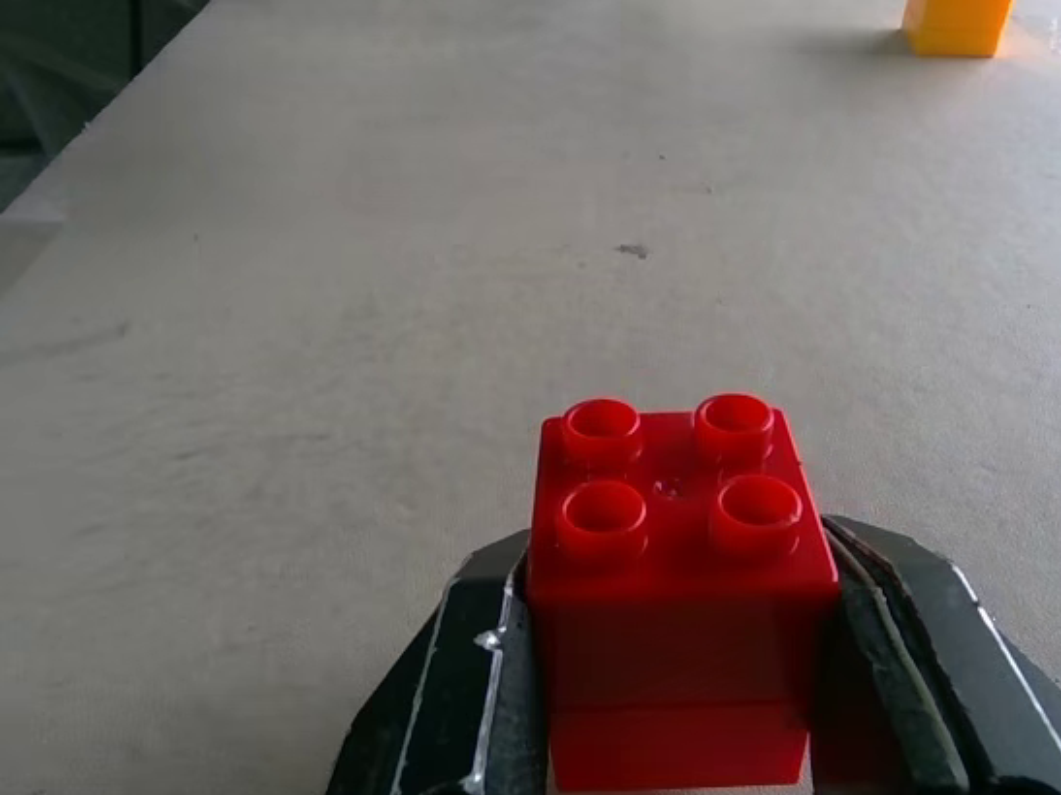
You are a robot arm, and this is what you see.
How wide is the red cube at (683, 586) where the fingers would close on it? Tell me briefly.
The real width of the red cube at (683, 586) is roughly 3.0 cm.

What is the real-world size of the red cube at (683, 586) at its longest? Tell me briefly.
Measured along its longest side, the red cube at (683, 586) is about 4.6 cm.

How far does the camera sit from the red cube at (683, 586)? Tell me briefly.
Looking through the camera, the red cube at (683, 586) is about 7.4 cm away.

